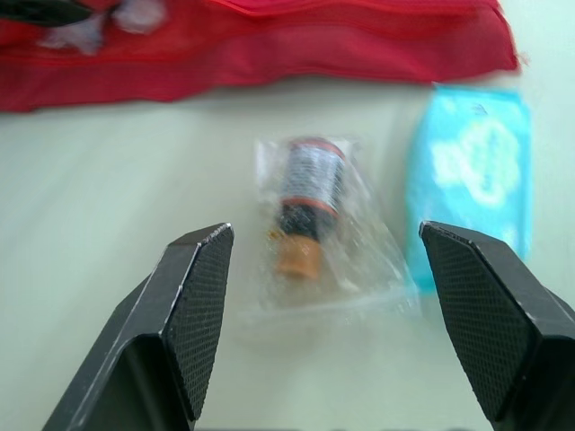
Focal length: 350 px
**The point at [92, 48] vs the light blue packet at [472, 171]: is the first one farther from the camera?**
yes

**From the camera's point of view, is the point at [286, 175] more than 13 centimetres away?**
yes

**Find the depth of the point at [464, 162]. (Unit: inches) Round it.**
6 inches

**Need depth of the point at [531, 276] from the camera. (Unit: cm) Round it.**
6 centimetres

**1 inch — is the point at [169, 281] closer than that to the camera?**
no

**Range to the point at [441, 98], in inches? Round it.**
7 inches

